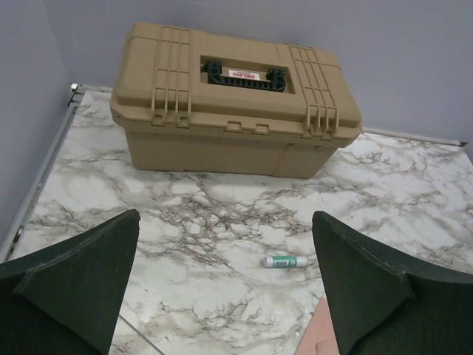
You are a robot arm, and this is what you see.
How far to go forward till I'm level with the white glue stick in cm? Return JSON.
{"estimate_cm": 15.7}
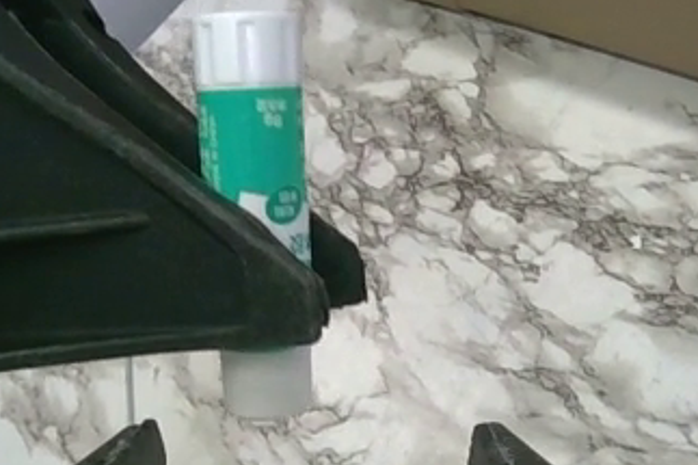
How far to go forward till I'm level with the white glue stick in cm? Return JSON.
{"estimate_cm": 4.7}
